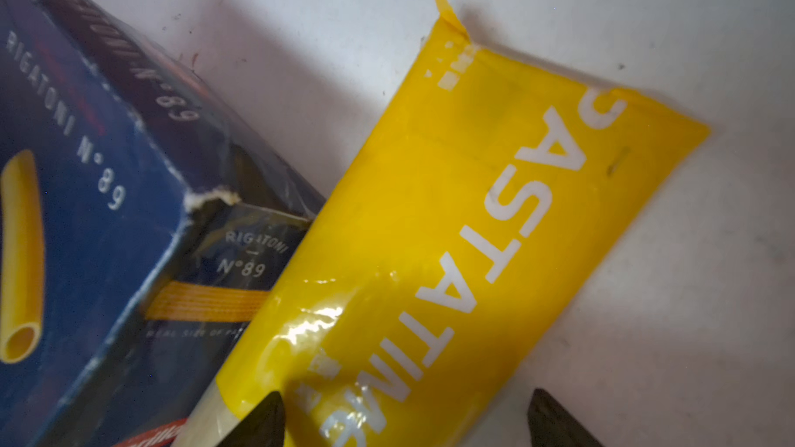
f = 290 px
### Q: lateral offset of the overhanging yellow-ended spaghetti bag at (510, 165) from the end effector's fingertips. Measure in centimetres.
3.1 centimetres right

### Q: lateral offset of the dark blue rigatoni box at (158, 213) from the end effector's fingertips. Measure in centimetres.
5.4 centimetres left

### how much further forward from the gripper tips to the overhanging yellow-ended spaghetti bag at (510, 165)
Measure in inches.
0.7 inches

